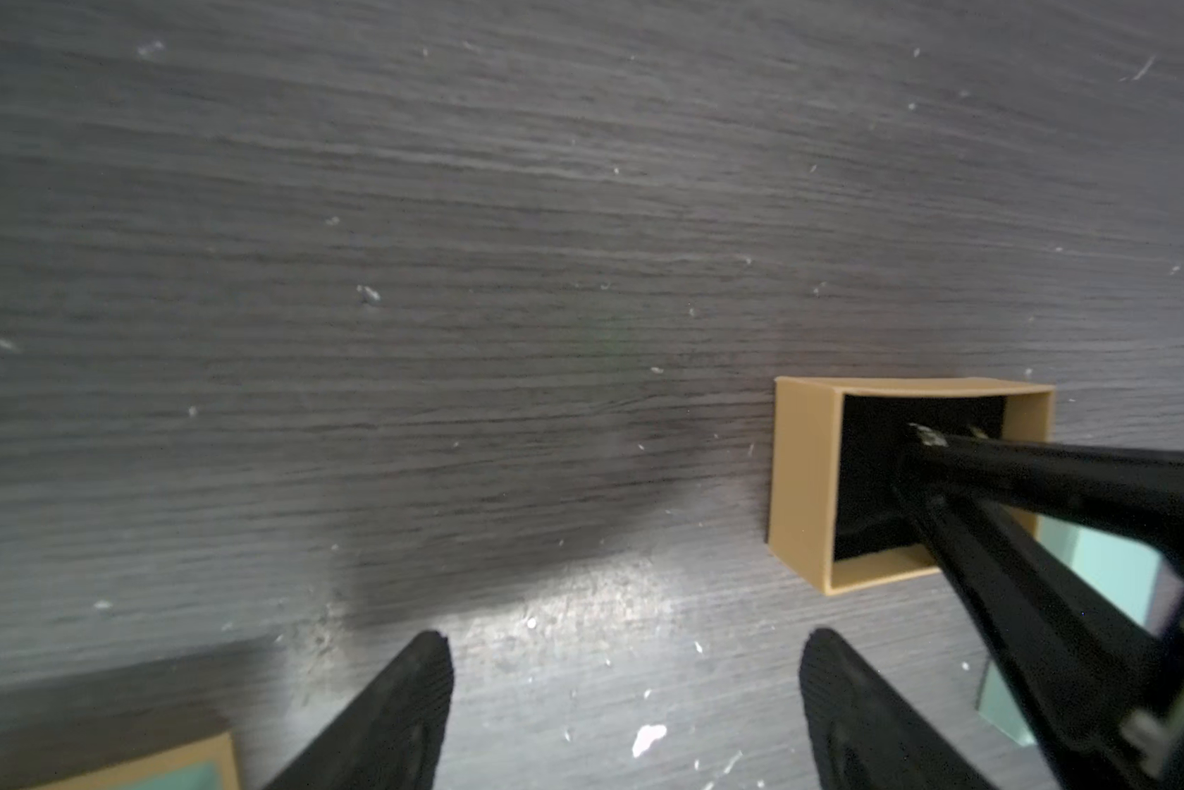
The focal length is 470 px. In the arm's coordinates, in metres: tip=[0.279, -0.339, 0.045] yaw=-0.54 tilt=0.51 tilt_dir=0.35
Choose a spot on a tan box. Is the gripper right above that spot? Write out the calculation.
Tan box: at (809, 399)
Spot straight below the gripper: (580, 589)
Gap right in the image: about 0.057 m
Gap up in the image: about 0.046 m
Image right, in the arm's axes = (cos(yaw), sin(yaw)) = (cos(-0.54), sin(-0.54)) = (0.858, -0.514)
Image up, in the arm's axes = (-sin(yaw), cos(yaw)) = (0.514, 0.858)
Move = gap right * image right + gap up * image up = 0.057 * (0.858, -0.514) + 0.046 * (0.514, 0.858) = (0.073, 0.010) m
New position = tip + move = (0.279, -0.339) + (0.073, 0.010) = (0.352, -0.329) m
Distance to move = sqrt(0.073^2 + 0.010^2) = 0.074 m
Lined up (within 0.02 m)? 0.074 >= 0.02, so no
